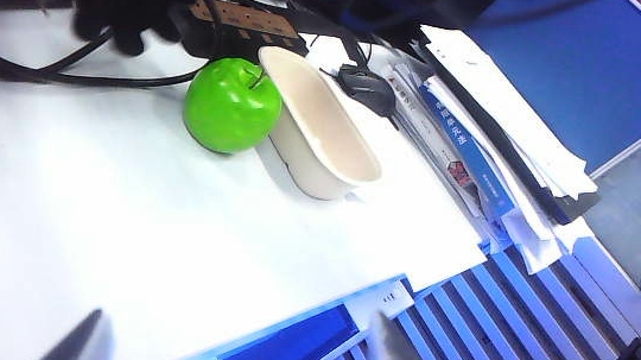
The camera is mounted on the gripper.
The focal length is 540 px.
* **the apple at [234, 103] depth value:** 0.437 m
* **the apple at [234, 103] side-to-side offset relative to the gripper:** 0.039 m left
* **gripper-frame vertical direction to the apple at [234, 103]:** down
